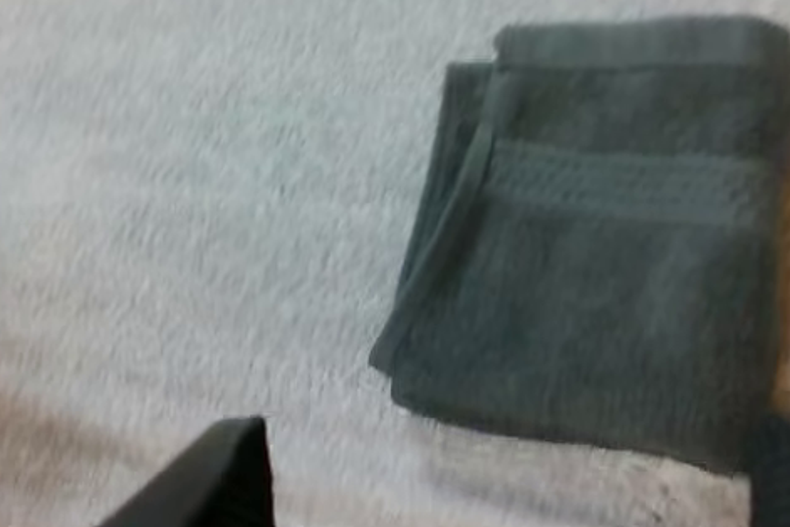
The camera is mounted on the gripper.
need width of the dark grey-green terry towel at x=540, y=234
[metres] Approximately 0.135 metres.
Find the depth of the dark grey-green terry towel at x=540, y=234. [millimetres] 367 millimetres, roughly.
